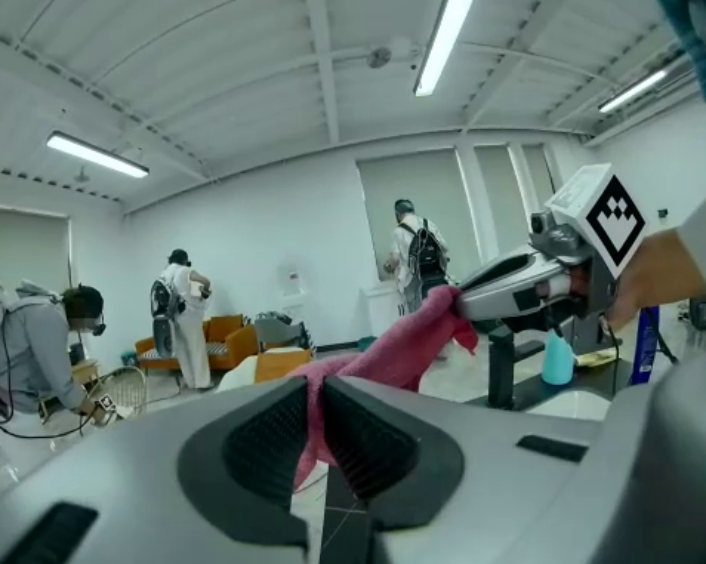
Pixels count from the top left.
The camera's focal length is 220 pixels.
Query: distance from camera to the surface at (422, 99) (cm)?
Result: 228.0 cm.
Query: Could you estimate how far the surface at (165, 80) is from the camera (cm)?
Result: 101.9 cm.
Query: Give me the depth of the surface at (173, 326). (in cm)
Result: 195.8 cm.
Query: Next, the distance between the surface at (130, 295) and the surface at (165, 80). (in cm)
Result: 362.9 cm.
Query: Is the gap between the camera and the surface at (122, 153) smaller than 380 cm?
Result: Yes.
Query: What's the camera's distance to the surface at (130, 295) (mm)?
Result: 2846 mm.
